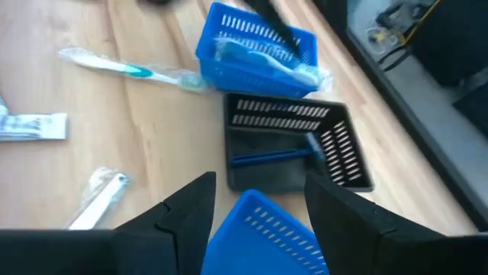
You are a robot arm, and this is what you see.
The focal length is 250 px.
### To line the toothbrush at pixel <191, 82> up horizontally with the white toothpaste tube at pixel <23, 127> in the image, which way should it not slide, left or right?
Right.

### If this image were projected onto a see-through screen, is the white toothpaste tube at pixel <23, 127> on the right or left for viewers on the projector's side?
Left.

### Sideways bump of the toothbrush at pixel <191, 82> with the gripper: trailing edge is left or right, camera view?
Right.

